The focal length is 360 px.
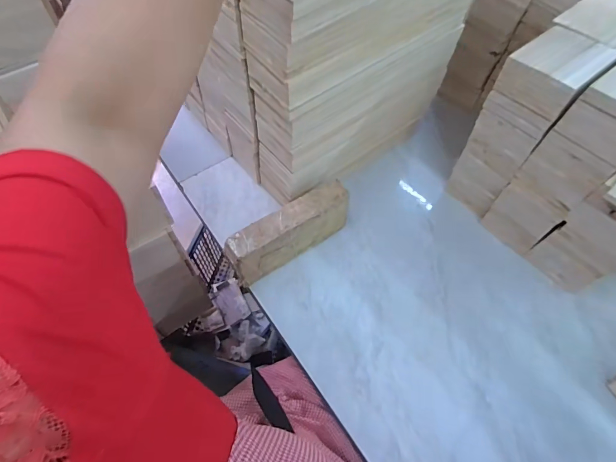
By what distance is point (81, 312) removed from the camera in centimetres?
15.5

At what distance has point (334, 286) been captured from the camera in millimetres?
604

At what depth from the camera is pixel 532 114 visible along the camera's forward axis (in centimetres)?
50.0

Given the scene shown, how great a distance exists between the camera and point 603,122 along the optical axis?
447mm

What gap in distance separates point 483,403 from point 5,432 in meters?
0.566

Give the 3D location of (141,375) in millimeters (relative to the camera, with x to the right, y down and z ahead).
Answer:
(-86, 74, 182)

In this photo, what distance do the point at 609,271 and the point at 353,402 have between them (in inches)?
16.07

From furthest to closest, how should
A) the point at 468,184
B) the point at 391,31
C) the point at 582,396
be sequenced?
the point at 468,184
the point at 582,396
the point at 391,31

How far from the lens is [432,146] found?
30.54 inches

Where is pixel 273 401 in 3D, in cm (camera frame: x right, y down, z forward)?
(-5.0, 24.2, 51.3)

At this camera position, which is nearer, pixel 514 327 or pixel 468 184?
pixel 514 327

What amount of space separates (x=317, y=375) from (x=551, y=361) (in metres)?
0.347

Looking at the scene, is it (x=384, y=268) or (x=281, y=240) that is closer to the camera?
(x=281, y=240)

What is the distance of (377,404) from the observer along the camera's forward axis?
1.699 feet

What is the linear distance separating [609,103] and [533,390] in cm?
38.9

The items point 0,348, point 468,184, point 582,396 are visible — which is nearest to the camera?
point 0,348

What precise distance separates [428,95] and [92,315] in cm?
68.4

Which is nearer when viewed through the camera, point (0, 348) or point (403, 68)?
point (0, 348)

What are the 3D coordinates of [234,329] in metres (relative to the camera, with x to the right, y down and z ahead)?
(-0.254, 0.334, 1.222)

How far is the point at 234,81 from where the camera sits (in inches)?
20.32

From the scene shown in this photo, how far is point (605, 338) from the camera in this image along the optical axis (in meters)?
0.578

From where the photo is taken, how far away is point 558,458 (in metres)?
0.490
